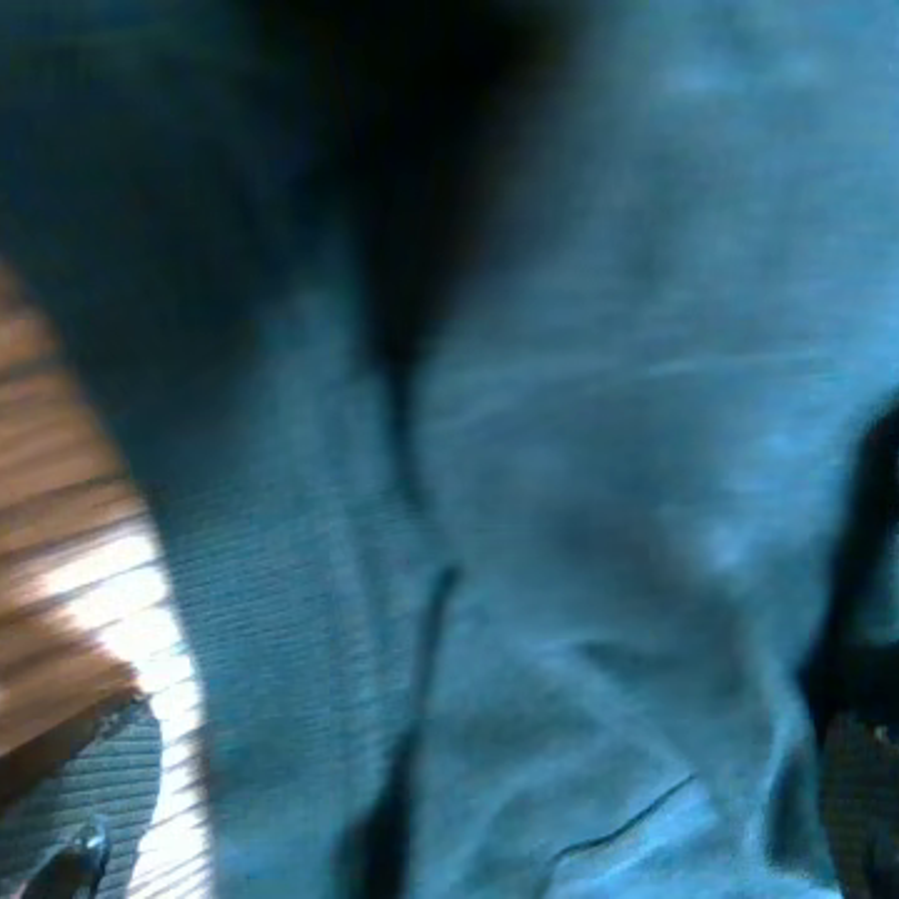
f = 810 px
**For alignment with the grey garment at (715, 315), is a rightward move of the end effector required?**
Yes

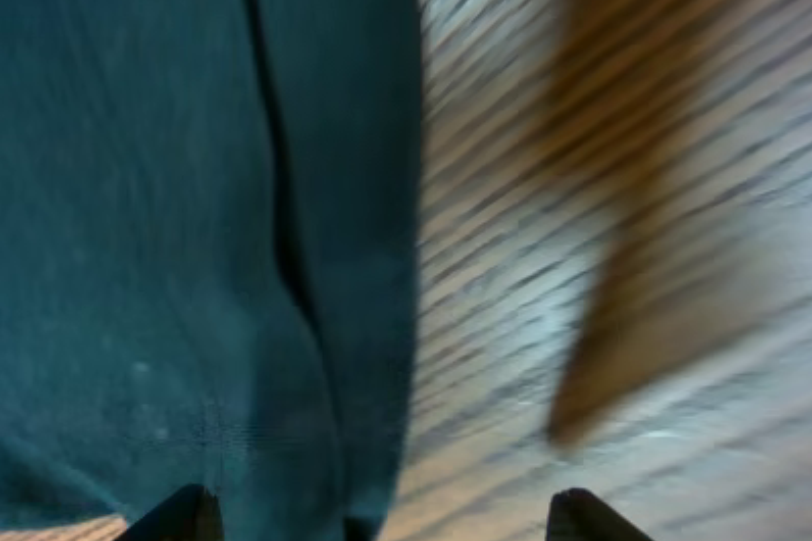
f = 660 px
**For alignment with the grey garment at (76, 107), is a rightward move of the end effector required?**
No

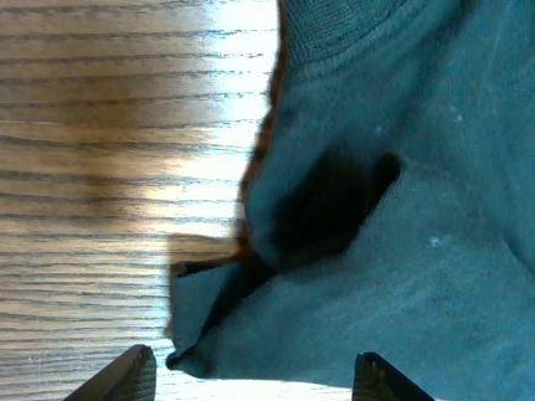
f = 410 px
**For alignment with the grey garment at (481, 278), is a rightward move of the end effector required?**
Yes

